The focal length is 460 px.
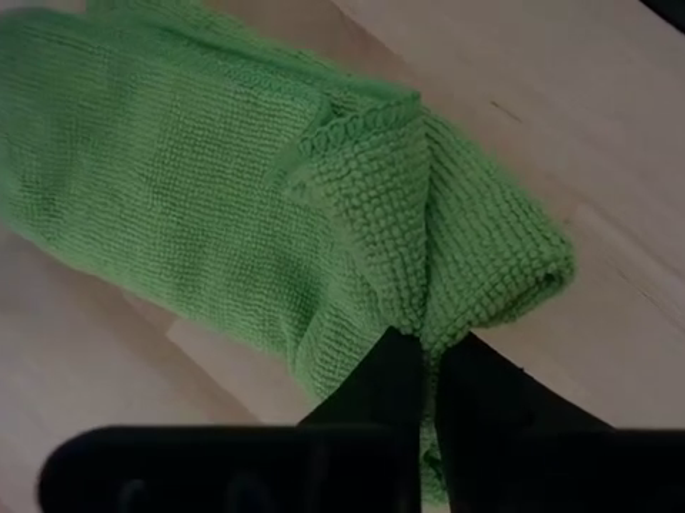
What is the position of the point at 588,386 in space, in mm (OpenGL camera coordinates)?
(86, -45, -152)

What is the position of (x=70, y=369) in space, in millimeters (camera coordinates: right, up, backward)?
(-115, -48, -208)

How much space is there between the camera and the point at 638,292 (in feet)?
0.475

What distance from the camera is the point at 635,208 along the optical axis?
14.3 centimetres

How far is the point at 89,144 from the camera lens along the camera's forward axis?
15.9 cm

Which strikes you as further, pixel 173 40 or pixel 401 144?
pixel 173 40

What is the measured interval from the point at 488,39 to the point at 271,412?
0.519 feet

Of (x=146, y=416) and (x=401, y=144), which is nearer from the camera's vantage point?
(x=401, y=144)

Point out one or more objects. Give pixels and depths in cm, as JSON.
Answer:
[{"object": "cloth", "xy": [214, 200], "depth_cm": 15.0}]

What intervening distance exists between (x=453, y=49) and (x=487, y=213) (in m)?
0.078

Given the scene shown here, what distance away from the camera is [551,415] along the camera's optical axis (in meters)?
0.059

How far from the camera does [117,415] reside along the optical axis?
203 mm

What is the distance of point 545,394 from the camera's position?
65mm

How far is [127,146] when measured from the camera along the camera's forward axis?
155 millimetres

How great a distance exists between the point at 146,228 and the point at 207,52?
59 millimetres

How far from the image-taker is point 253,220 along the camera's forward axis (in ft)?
0.482

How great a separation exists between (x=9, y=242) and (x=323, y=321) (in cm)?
15.9

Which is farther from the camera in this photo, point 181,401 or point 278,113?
point 181,401
